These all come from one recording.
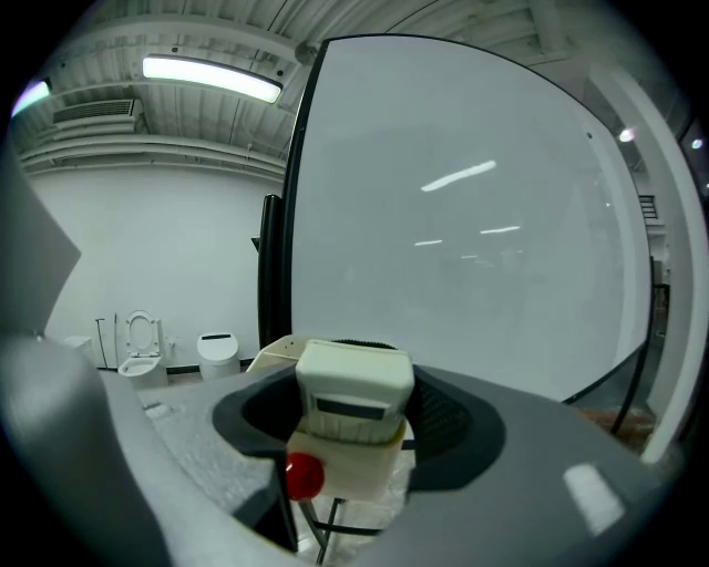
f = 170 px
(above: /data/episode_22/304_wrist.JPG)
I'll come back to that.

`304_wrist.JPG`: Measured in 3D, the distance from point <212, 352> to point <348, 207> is 1.73 m.
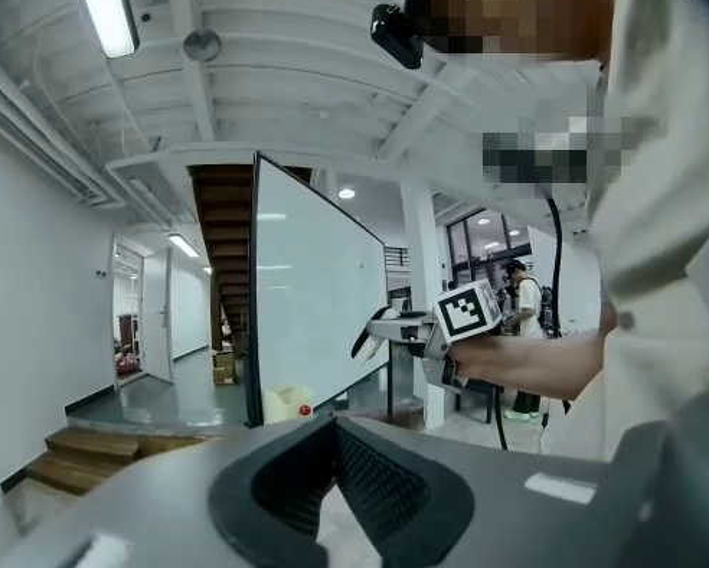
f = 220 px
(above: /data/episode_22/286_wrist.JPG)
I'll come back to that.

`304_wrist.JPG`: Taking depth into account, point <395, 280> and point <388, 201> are 0.08 m apart.
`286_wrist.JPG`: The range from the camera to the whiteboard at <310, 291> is 0.80 m.
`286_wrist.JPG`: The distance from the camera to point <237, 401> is 1.92 m.
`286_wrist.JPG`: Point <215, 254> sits 2.63 m from the camera.
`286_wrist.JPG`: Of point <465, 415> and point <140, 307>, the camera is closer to point <465, 415>.
